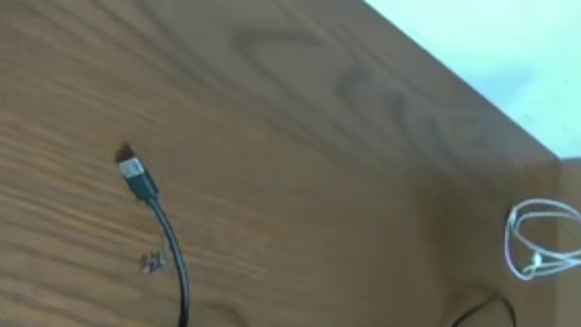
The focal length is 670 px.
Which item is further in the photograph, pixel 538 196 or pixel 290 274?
pixel 538 196

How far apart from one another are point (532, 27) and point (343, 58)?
19.2cm

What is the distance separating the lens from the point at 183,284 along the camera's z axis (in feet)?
1.425

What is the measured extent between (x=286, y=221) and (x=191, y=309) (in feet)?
0.389

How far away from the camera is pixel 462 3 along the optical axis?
637 mm

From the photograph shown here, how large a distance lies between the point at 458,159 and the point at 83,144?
1.658 ft

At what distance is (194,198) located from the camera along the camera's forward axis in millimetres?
449

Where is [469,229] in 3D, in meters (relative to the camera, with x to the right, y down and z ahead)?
(0.194, 0.073, 0.791)

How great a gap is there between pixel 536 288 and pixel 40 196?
75.9 centimetres

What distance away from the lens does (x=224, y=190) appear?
474mm

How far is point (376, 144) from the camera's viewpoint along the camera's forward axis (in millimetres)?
644

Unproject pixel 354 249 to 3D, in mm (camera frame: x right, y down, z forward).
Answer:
(52, 75, 601)

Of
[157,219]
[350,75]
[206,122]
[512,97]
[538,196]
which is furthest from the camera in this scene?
[538,196]

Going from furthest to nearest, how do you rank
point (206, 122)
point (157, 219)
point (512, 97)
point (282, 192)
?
point (512, 97), point (282, 192), point (206, 122), point (157, 219)

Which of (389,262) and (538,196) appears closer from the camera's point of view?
(389,262)

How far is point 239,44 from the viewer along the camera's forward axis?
496 mm

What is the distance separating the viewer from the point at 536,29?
0.675 m

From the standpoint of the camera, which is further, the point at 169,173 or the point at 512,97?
the point at 512,97

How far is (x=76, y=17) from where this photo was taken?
37.9 cm

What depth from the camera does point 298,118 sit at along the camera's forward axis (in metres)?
0.549

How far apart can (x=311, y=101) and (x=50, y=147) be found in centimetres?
25.6

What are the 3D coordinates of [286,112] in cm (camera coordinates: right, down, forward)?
(-0.6, -4.1, 53.7)

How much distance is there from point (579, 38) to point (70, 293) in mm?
544
